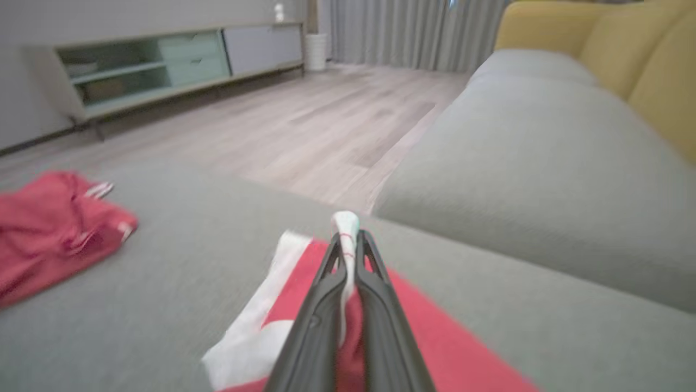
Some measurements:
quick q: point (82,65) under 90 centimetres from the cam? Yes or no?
no
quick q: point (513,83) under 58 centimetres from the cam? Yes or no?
no
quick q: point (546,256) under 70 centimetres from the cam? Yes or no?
yes
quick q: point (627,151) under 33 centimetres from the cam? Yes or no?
no
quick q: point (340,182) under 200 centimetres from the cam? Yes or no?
yes
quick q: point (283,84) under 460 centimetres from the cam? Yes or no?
yes
